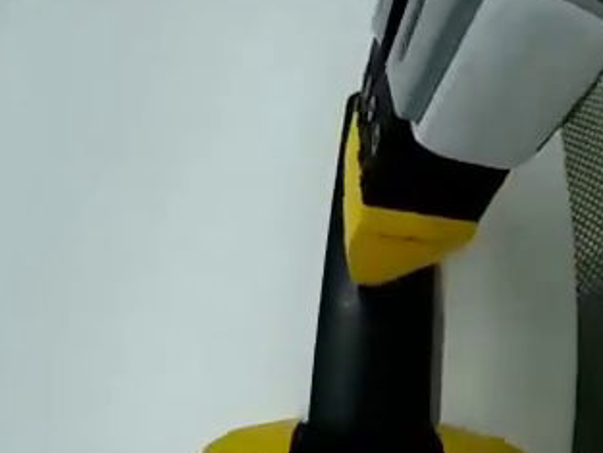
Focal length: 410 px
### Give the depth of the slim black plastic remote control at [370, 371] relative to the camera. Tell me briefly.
Maybe 12.2cm.

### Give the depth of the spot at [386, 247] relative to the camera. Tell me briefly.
Maybe 9.9cm.

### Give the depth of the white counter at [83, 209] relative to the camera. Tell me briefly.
Maybe 18.7cm.

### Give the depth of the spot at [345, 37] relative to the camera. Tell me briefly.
Maybe 21.7cm.

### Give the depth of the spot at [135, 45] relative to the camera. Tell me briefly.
Maybe 24.5cm.

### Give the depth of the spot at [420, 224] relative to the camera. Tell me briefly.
Maybe 8.7cm.

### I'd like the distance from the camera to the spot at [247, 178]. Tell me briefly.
About 18.1cm.

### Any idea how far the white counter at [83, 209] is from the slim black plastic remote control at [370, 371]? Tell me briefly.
Roughly 15.8cm in a straight line.

